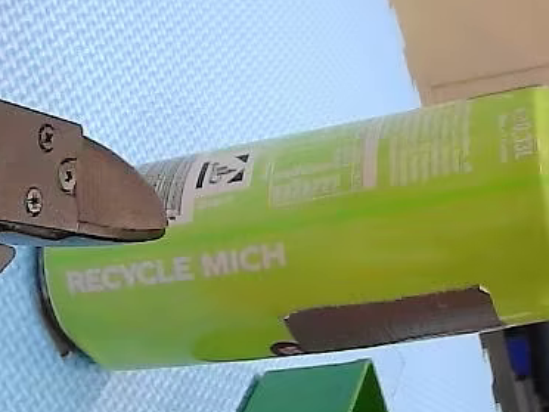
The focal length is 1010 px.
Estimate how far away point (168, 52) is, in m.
0.350
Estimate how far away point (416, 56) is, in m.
2.512
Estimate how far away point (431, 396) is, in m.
0.585
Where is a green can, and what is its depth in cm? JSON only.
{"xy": [446, 219], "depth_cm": 21.4}
